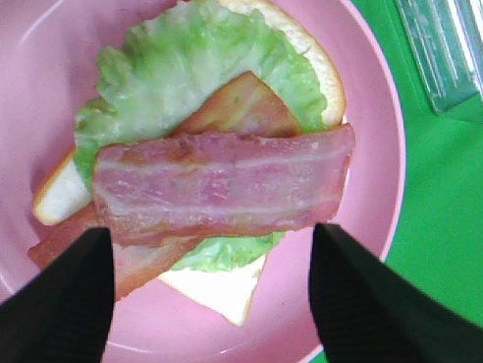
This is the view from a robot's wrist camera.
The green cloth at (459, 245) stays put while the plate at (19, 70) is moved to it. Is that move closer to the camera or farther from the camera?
farther
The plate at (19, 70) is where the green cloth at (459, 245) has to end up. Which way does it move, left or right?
left
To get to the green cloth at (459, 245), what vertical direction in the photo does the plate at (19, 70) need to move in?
down
